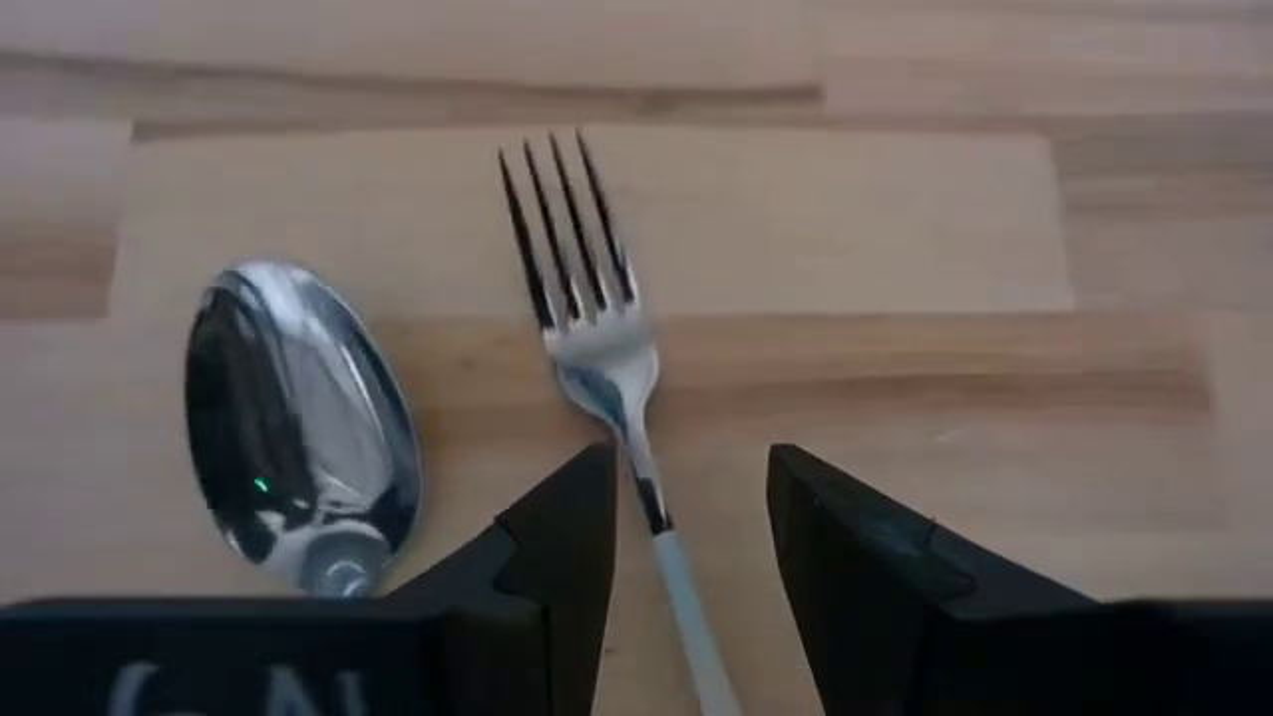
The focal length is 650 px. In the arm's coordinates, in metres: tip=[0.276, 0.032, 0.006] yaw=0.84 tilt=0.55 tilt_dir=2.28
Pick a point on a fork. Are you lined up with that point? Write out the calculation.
Fork: at (603, 355)
Where the gripper would land: (688, 478)
Error right in the picture ≈ -0.016 m
Error up in the picture ≈ 0.024 m
Picture right, in the arm's axes = (cos(yaw), sin(yaw)) = (cos(0.84), sin(0.84)) = (0.667, 0.745)
Picture up, in the arm's axes = (-sin(yaw), cos(yaw)) = (-0.745, 0.667)
Move = error right × picture right + error up × picture up = -0.016 × (0.667, 0.745) + 0.024 × (-0.745, 0.667) = (-0.029, 0.004) m
Target = tip + move = (0.276, 0.032) + (-0.029, 0.004) = (0.247, 0.036) m
Distance to move = √((-0.029)² + 0.004²) = 0.029 m
Lined up (within 0.02 m)? 0.029 ≥ 0.02, so no
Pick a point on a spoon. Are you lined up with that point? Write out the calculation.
Spoon: at (301, 426)
Where the gripper would land: (688, 478)
Error right in the picture ≈ -0.067 m
Error up in the picture ≈ 0.009 m
Picture right, in the arm's axes = (cos(yaw), sin(yaw)) = (cos(0.84), sin(0.84)) = (0.667, 0.745)
Picture up, in the arm's axes = (-sin(yaw), cos(yaw)) = (-0.745, 0.667)
Move = error right × picture right + error up × picture up = -0.067 × (0.667, 0.745) + 0.009 × (-0.745, 0.667) = (-0.051, -0.044) m
Target = tip + move = (0.276, 0.032) + (-0.051, -0.044) = (0.225, -0.012) m
Distance to move = √((-0.051)² + (-0.044)²) = 0.067 m
Lined up (within 0.02 m)? 0.067 ≥ 0.02, so no
